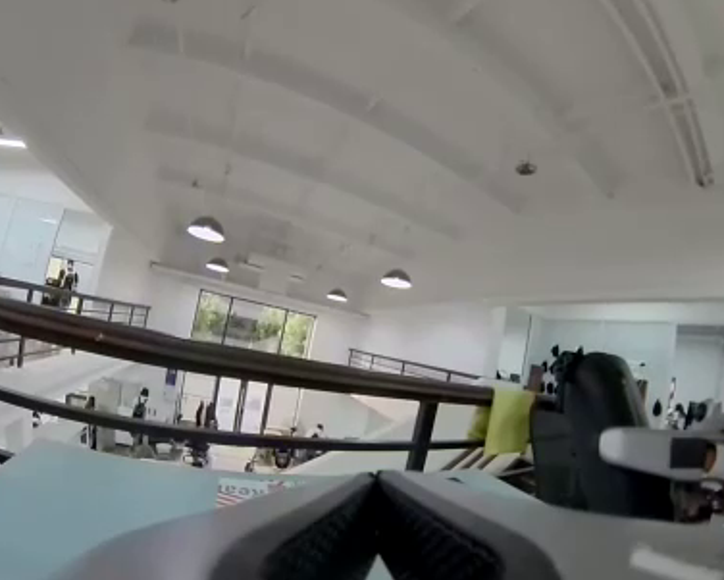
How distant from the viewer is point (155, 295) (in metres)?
5.346

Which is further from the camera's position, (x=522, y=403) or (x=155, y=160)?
(x=155, y=160)

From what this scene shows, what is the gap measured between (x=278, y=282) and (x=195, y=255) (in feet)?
6.112

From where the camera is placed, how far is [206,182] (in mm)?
4379

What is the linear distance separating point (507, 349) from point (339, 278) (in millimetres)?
3851

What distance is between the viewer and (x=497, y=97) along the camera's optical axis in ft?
8.077

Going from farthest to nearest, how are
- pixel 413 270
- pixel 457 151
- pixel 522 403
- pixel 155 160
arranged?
pixel 413 270, pixel 155 160, pixel 457 151, pixel 522 403

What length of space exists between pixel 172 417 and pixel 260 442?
6739mm

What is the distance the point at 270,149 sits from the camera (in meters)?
3.726

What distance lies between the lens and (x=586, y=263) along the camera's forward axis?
3260 millimetres

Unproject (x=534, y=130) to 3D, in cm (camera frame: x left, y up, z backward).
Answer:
(-176.7, 172.1, -263.8)

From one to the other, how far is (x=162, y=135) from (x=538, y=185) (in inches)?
197.19

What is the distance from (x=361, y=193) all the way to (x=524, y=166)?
245.8 centimetres

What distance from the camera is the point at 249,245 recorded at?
5.919 metres

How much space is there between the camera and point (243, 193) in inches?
180.31

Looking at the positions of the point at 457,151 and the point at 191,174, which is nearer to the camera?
the point at 457,151

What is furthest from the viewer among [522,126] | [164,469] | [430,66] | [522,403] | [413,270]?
[413,270]

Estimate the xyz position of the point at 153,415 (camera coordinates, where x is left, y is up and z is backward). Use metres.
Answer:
(4.700, -2.649, -5.249)

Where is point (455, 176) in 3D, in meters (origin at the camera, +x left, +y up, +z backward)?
(-1.215, 1.521, -3.678)

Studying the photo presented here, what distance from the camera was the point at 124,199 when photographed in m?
3.643

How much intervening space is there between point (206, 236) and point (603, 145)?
465.3cm

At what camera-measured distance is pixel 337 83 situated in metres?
2.742

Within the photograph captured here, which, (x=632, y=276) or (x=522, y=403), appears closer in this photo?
(x=522, y=403)
